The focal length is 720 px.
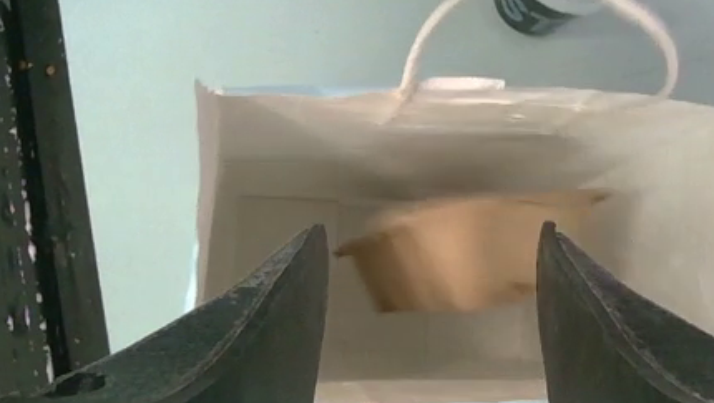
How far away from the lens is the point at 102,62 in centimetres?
51.9

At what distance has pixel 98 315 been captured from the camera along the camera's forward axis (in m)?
0.493

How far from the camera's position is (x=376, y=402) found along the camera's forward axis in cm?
25.0

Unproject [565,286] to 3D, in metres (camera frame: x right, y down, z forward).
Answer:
(0.033, 0.014, 0.112)

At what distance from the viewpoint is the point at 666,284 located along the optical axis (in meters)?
0.320

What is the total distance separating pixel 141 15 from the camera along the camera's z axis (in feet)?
1.729

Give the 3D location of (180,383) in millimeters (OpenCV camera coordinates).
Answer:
(-18, 19, 77)

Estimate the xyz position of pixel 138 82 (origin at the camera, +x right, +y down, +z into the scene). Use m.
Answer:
(-0.152, -0.085, 0.519)

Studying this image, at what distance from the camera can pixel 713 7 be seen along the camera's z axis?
1.948 feet

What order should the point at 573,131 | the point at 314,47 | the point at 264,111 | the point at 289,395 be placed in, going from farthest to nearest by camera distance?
1. the point at 314,47
2. the point at 573,131
3. the point at 264,111
4. the point at 289,395

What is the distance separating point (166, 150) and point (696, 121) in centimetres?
35.7

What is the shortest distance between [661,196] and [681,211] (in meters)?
0.015

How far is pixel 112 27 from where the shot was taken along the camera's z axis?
52.4 cm

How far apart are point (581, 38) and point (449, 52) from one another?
0.116 m

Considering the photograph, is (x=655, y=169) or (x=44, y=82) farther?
(x=44, y=82)

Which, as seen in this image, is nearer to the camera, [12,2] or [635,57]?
[12,2]

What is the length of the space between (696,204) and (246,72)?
0.339 m

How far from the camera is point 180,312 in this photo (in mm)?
498

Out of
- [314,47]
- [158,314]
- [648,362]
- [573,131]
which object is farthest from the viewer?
[314,47]

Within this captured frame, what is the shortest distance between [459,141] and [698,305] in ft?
0.419

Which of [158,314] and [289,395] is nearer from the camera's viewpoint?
[289,395]

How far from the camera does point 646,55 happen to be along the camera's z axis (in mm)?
577

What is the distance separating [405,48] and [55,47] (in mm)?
250
